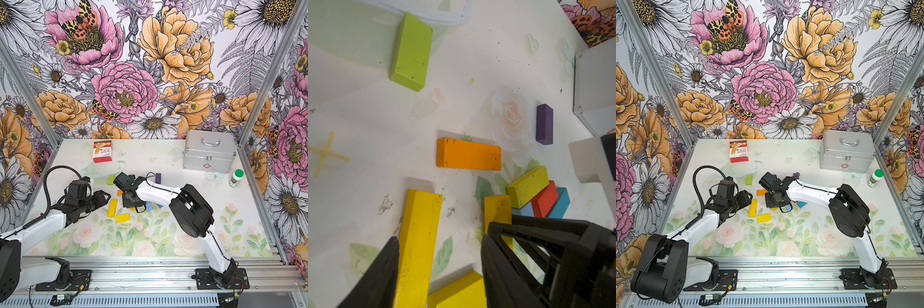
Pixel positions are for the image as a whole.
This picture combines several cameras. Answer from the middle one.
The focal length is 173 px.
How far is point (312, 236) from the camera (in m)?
0.12
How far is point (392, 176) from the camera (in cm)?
15.1
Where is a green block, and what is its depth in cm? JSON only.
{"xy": [411, 52], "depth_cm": 15.8}
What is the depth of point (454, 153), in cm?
17.4
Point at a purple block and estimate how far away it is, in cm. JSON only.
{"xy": [544, 123], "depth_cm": 28.9}
